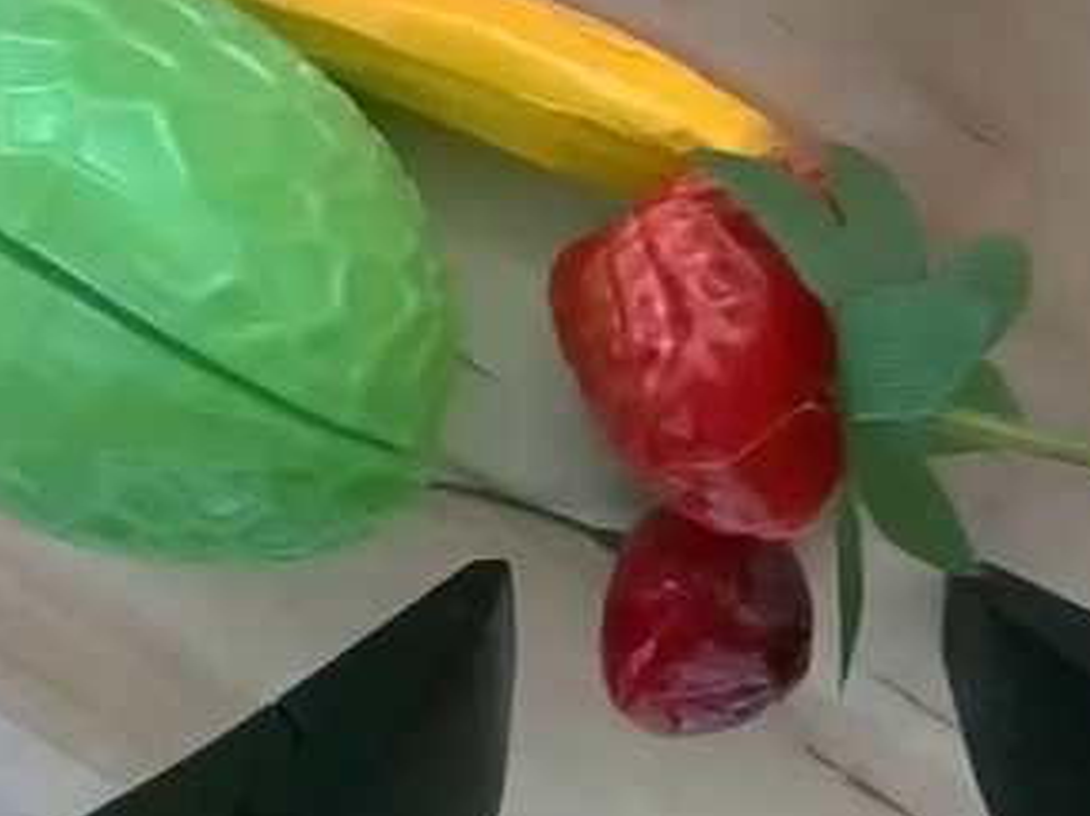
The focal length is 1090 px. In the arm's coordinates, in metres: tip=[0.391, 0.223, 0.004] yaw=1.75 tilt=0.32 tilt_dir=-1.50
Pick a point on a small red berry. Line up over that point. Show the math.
Small red berry: pixel (705, 627)
Going straight down, the gripper lands at: (760, 608)
Offset right in the image ≈ -0.002 m
Offset up in the image ≈ 0.003 m
Image right, in the arm's axes = (cos(yaw), sin(yaw)) = (cos(1.75), sin(1.75)) = (-0.178, 0.984)
Image up, in the arm's axes = (-sin(yaw), cos(yaw)) = (-0.984, -0.178)
Move = offset right × image right + offset up × image up = -0.002 × (-0.178, 0.984) + 0.003 × (-0.984, -0.178) = (-0.003, -0.003) m
Target = tip + move = (0.391, 0.223) + (-0.003, -0.003) = (0.388, 0.220) m
Distance to move = √((-0.003)² + (-0.003)²) = 0.004 m
Already lined up (within 0.02 m)? 0.004 < 0.02, so yes
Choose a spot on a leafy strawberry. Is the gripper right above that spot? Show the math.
Leafy strawberry: pixel (711, 358)
Going straight down, the gripper lands at: (760, 608)
Offset right in the image ≈ 0.000 m
Offset up in the image ≈ 0.032 m
Image right, in the arm's axes = (cos(yaw), sin(yaw)) = (cos(1.75), sin(1.75)) = (-0.178, 0.984)
Image up, in the arm's axes = (-sin(yaw), cos(yaw)) = (-0.984, -0.178)
Move = offset right × image right + offset up × image up = 0.000 × (-0.178, 0.984) + 0.032 × (-0.984, -0.178) = (-0.031, -0.006) m
Target = tip + move = (0.391, 0.223) + (-0.031, -0.006) = (0.360, 0.217) m
Distance to move = √((-0.031)² + (-0.006)²) = 0.032 m
Lined up (within 0.02 m)? 0.032 ≥ 0.02, so no
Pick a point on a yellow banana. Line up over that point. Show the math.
Yellow banana: pixel (481, 44)
Going straight down, the gripper lands at: (760, 608)
Offset right in the image ≈ -0.027 m
Offset up in the image ≈ 0.054 m
Image right, in the arm's axes = (cos(yaw), sin(yaw)) = (cos(1.75), sin(1.75)) = (-0.178, 0.984)
Image up, in the arm's axes = (-sin(yaw), cos(yaw)) = (-0.984, -0.178)
Move = offset right × image right + offset up × image up = -0.027 × (-0.178, 0.984) + 0.054 × (-0.984, -0.178) = (-0.048, -0.036) m
Target = tip + move = (0.391, 0.223) + (-0.048, -0.036) = (0.343, 0.187) m
Distance to move = √((-0.048)² + (-0.036)²) = 0.060 m
Already lined up (within 0.02 m)? 0.060 ≥ 0.02, so no
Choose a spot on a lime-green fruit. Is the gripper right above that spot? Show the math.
Lime-green fruit: pixel (61, 224)
Going straight down, the gripper lands at: (760, 608)
Offset right in the image ≈ -0.043 m
Offset up in the image ≈ 0.041 m
Image right, in the arm's axes = (cos(yaw), sin(yaw)) = (cos(1.75), sin(1.75)) = (-0.178, 0.984)
Image up, in the arm's axes = (-sin(yaw), cos(yaw)) = (-0.984, -0.178)
Move = offset right × image right + offset up × image up = -0.043 × (-0.178, 0.984) + 0.041 × (-0.984, -0.178) = (-0.033, -0.050) m
Target = tip + move = (0.391, 0.223) + (-0.033, -0.050) = (0.358, 0.173) m
Distance to move = √((-0.033)² + (-0.050)²) = 0.060 m
Lined up (within 0.02 m)? 0.060 ≥ 0.02, so no
